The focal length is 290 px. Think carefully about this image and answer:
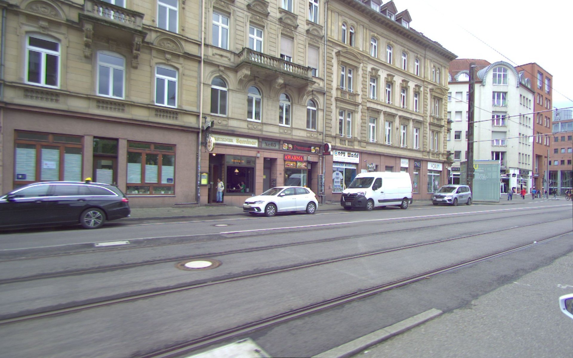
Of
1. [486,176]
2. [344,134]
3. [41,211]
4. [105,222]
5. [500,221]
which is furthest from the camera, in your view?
[486,176]

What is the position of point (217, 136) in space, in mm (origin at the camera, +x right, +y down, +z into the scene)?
(-4204, -2531, 17420)

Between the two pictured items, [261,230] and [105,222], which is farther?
[105,222]

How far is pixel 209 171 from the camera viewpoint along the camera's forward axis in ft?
62.7

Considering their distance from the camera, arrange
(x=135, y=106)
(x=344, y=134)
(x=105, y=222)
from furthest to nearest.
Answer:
(x=344, y=134) > (x=135, y=106) > (x=105, y=222)

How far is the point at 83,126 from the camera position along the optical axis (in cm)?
1354

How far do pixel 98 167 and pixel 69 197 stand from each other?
9630mm

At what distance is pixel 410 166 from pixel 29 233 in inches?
1128

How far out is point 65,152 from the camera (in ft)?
43.6

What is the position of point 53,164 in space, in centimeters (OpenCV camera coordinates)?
(-1043, -71, 1302)

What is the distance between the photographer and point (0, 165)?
11.9m

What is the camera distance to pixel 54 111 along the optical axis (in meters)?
12.9

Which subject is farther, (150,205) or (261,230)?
(150,205)

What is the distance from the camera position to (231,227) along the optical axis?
9.19m

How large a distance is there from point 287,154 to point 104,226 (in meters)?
12.7

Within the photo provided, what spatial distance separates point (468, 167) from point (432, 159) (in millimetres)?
3841

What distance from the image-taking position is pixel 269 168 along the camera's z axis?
20402mm

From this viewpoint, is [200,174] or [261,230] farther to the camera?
[200,174]

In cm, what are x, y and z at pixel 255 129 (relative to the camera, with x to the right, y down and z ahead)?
(-216, -318, 1887)

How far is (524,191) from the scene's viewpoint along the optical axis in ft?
162

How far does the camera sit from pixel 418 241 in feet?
24.3

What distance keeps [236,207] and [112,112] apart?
25.0 ft

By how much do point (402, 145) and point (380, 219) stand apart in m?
18.8
